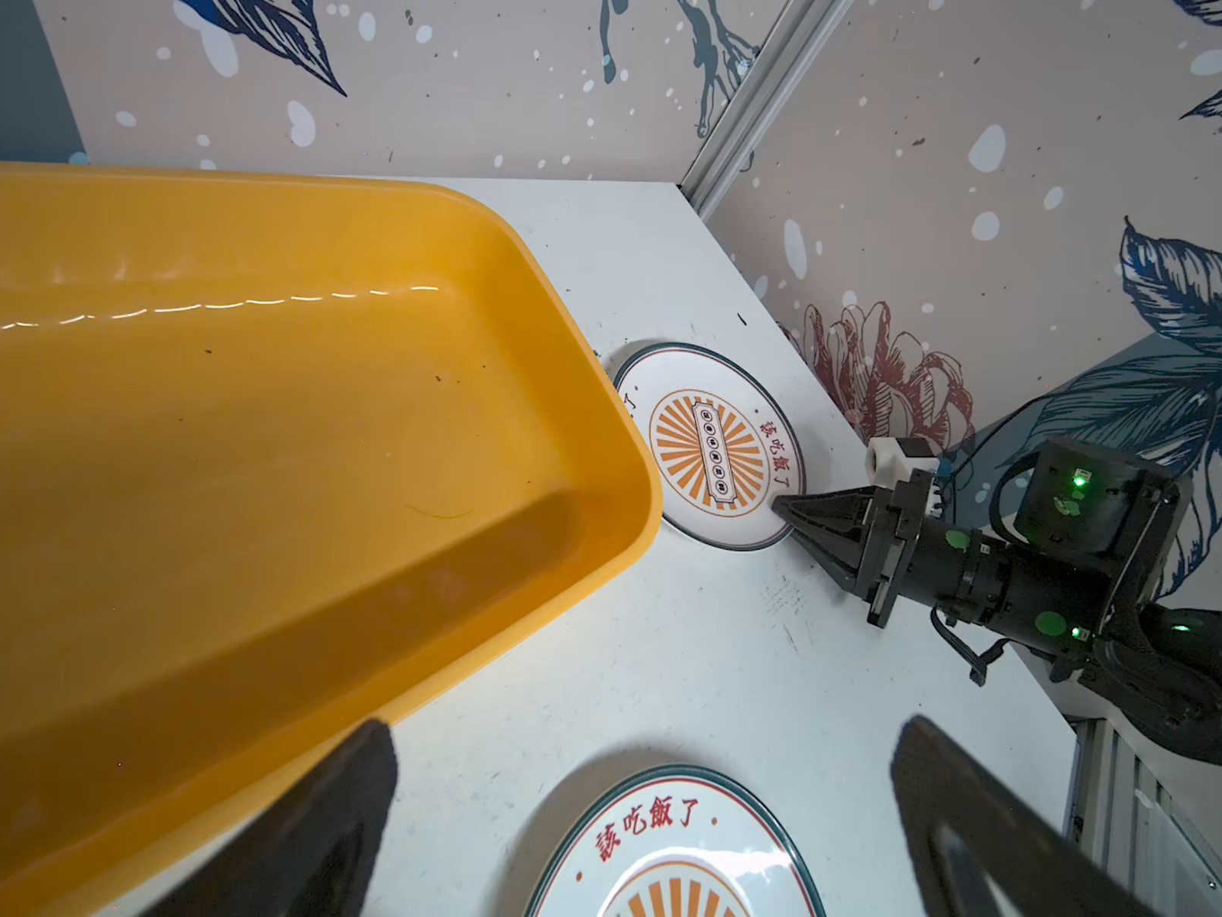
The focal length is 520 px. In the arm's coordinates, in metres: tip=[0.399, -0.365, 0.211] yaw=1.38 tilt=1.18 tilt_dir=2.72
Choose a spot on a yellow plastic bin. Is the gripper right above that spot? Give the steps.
Yellow plastic bin: pixel (281, 460)
Going straight down, the gripper lands at: (427, 820)
Offset right in the image ≈ -0.106 m
Offset up in the image ≈ 0.137 m
Image right, in the arm's axes = (cos(yaw), sin(yaw)) = (cos(1.38), sin(1.38)) = (0.190, 0.982)
Image up, in the arm's axes = (-sin(yaw), cos(yaw)) = (-0.982, 0.190)
Move = offset right · image right + offset up · image up = -0.106 · (0.190, 0.982) + 0.137 · (-0.982, 0.190) = (-0.155, -0.078) m
Target = tip + move = (0.399, -0.365) + (-0.155, -0.078) = (0.244, -0.443) m
Length of the move = √((-0.155)² + (-0.078)²) = 0.174 m
Lined up (within 0.02 m)? 0.174 ≥ 0.02, so no
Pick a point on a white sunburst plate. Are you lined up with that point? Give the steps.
White sunburst plate: pixel (714, 425)
Going straight down, the gripper lands at: (427, 820)
Offset right in the image ≈ 0.178 m
Offset up in the image ≈ 0.272 m
Image right, in the arm's axes = (cos(yaw), sin(yaw)) = (cos(1.38), sin(1.38)) = (0.190, 0.982)
Image up, in the arm's axes = (-sin(yaw), cos(yaw)) = (-0.982, 0.190)
Move = offset right · image right + offset up · image up = 0.178 · (0.190, 0.982) + 0.272 · (-0.982, 0.190) = (-0.233, 0.226) m
Target = tip + move = (0.399, -0.365) + (-0.233, 0.226) = (0.166, -0.139) m
Length of the move = √((-0.233)² + 0.226²) = 0.325 m
Lined up (within 0.02 m)? 0.325 ≥ 0.02, so no
